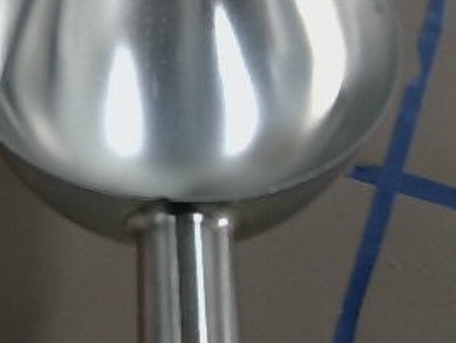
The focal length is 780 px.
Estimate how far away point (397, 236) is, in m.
0.359
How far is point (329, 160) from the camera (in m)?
0.150
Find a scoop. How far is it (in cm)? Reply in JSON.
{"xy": [175, 31], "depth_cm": 16.7}
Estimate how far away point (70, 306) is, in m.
0.345
